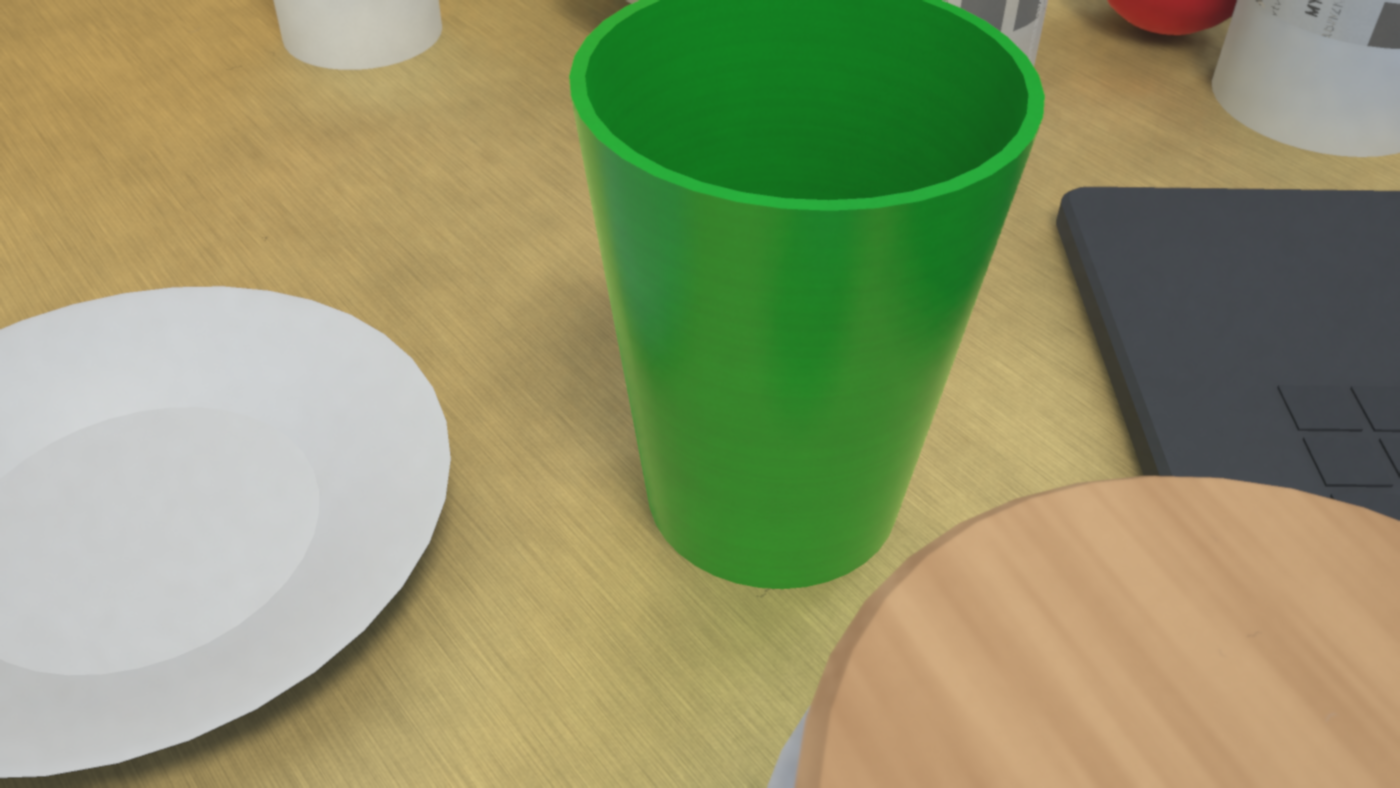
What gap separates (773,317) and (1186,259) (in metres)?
0.194

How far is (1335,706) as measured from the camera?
108 millimetres

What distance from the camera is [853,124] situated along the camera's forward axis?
11.32 inches

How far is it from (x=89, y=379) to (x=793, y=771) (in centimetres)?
26.9

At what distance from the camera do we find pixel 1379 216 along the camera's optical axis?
0.390 meters

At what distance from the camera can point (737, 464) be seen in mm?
263

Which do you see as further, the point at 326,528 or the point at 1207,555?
the point at 326,528

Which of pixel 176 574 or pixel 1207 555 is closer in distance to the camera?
pixel 1207 555

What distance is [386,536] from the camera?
0.287m

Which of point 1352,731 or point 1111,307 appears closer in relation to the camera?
point 1352,731

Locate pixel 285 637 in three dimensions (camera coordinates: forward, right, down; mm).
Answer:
(268, -87, 51)

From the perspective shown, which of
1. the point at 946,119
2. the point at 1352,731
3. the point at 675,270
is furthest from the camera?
the point at 946,119

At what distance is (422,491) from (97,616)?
75 mm

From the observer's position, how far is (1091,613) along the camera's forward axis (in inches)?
4.52

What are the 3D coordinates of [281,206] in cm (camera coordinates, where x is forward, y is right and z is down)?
(40.6, -13.2, -5.9)

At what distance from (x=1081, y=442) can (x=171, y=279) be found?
0.263 metres

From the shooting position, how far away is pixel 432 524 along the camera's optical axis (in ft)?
0.934

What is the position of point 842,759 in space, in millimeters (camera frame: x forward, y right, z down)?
(104, 12, 30)

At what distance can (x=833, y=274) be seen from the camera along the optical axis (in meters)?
0.220

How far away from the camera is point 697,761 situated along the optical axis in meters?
0.263

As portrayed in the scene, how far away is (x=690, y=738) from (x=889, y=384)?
8.5 centimetres

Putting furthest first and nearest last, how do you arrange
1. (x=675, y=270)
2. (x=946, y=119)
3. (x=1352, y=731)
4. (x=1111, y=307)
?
1. (x=1111, y=307)
2. (x=946, y=119)
3. (x=675, y=270)
4. (x=1352, y=731)

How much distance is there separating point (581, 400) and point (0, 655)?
14.6 centimetres
